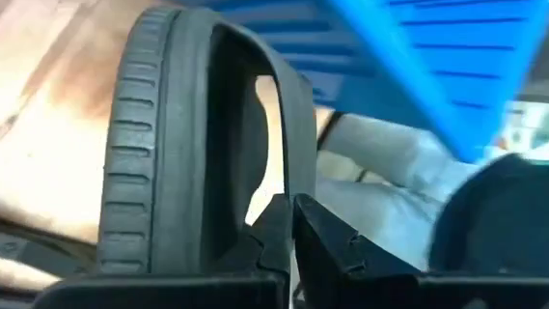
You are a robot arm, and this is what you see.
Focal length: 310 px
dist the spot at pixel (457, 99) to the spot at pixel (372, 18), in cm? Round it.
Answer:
22cm
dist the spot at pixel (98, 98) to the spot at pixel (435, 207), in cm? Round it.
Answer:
76cm
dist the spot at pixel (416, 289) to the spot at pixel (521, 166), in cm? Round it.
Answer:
83cm
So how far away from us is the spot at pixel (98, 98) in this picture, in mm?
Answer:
262mm
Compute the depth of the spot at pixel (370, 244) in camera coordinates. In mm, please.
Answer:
69mm
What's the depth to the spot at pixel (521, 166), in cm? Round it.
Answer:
68cm
